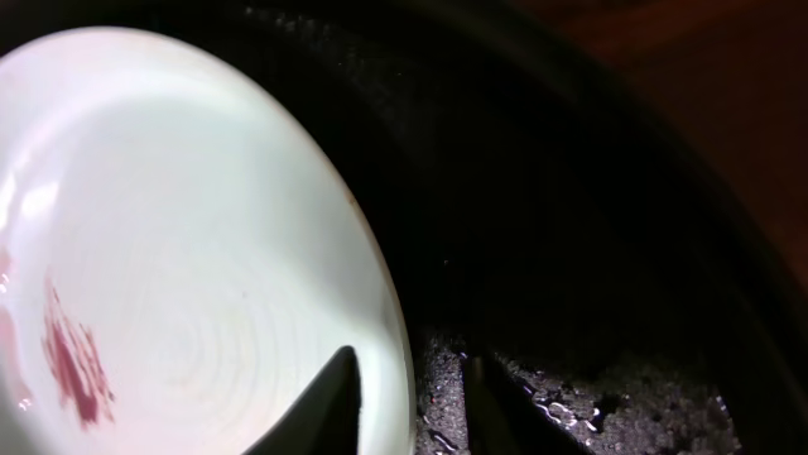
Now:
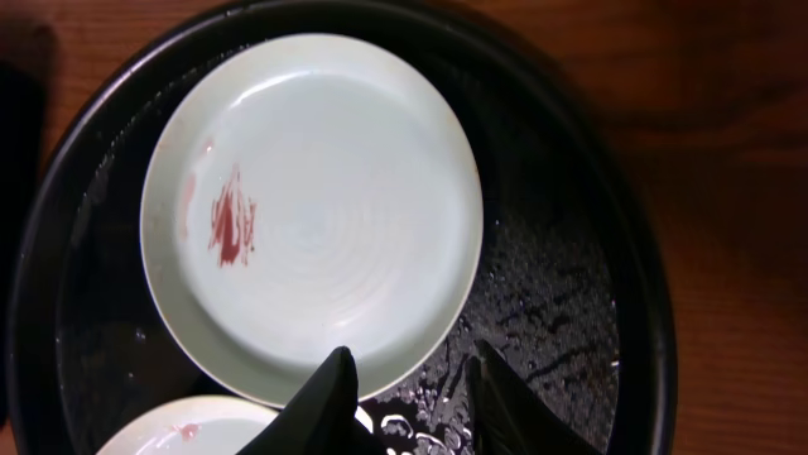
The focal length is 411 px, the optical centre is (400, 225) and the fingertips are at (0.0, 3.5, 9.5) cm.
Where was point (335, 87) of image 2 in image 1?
[122, 117]
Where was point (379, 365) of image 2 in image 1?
out of view
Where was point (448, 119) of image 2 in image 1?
[271, 105]
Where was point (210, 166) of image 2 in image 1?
[20, 292]
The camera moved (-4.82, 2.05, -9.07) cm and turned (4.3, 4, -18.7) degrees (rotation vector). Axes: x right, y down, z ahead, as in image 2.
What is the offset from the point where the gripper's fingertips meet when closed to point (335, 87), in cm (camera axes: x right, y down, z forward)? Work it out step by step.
Same point in image 1: (122, 117)
Lens distortion: small
Corrected for the turn = (122, 117) rotated by (-4.3, -4, 18.7) degrees = (133, 55)
Shift in x = 133 - 335 = -202 px
Pixels from centre = 133 - 400 = -267 px
Depth = (focal length * move right - pixels from centre * move ahead) / shift = (411 * (-4.82) - (-267) * (-9.07)) / (-202) = (-1981.02 - 2421.69) / (-202) = -4402.71 / (-202) = 21.8 cm
Right of the camera = (x - centre x) * depth / focal length = (335 - 400) * 21.8 / 411 = -3.4 cm
Down from the camera = (y - centre y) * depth / focal length = (87 - 225) * 21.8 / 411 = -7.3 cm
From the fingertips = (right, down, depth) - fingertips = (-3.4, -7.3, 21.8) - (0.0, 3.5, 9.5) = (-3.4, -10.8, 12.3) cm
Between the fingers? no
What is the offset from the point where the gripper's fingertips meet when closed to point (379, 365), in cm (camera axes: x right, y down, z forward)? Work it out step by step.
Same point in image 1: out of view, so can't triangulate
Depth by eye ~ 20.0 cm
Right of the camera = (x - centre x) * depth / focal length = (379 - 400) * 20.0 / 411 = -1.0 cm
Down from the camera = (y - centre y) * depth / focal length = (365 - 225) * 20.0 / 411 = 6.8 cm
From the fingertips = (right, down, depth) - fingertips = (-1.0, 6.8, 20.0) - (0.0, 3.5, 9.5) = (-1.0, 3.3, 10.5) cm
Between the fingers? no
